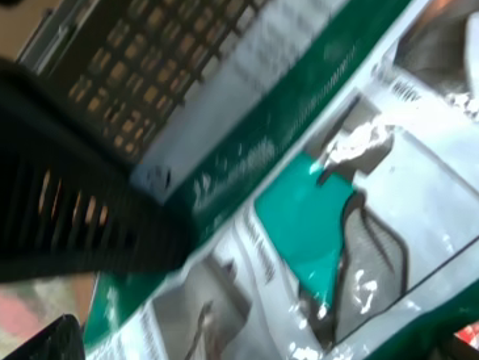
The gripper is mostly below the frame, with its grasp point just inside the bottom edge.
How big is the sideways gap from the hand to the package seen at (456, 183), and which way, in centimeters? Right: 3.6 centimeters
